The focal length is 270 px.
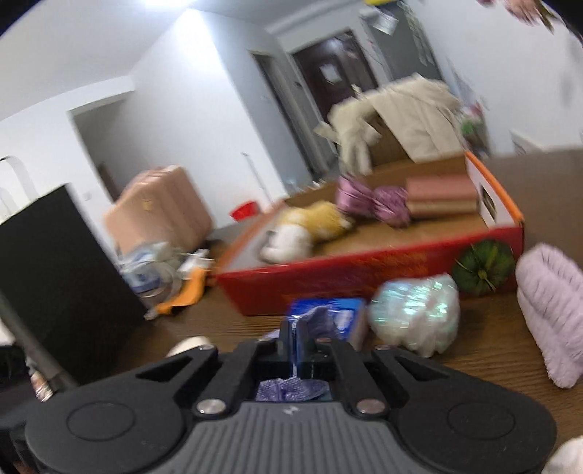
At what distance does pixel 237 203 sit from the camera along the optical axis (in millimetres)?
3164

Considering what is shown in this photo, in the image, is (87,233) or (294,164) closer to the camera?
(87,233)

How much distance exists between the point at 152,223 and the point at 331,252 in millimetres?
465

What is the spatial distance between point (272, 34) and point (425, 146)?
429.2cm

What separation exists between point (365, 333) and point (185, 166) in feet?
11.191

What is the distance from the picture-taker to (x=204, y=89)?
2.379 meters

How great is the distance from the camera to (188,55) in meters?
2.158

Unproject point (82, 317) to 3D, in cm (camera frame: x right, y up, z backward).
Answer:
(-36.2, -9.2, -35.4)

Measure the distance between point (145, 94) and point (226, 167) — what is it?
5.118 feet

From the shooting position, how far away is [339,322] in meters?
0.227

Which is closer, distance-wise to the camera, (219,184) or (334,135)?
(334,135)

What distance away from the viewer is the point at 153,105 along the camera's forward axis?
8.684 feet

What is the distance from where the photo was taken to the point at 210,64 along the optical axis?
218.9cm

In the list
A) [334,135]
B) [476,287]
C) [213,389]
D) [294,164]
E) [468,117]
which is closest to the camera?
[213,389]

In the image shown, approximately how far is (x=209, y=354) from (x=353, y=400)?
5.0cm

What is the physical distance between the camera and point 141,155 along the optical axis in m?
3.166

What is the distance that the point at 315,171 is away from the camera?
3797 millimetres

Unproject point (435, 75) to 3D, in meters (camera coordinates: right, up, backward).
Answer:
(1.433, 1.890, -1.959)

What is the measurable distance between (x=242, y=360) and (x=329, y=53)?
4.863 m

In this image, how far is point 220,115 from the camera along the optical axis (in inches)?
99.84

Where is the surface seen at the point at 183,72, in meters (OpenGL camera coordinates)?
(-1.237, 2.148, -2.304)

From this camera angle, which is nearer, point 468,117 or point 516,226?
point 516,226

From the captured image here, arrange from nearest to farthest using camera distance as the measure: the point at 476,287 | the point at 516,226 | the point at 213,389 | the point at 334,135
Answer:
the point at 213,389 → the point at 516,226 → the point at 476,287 → the point at 334,135
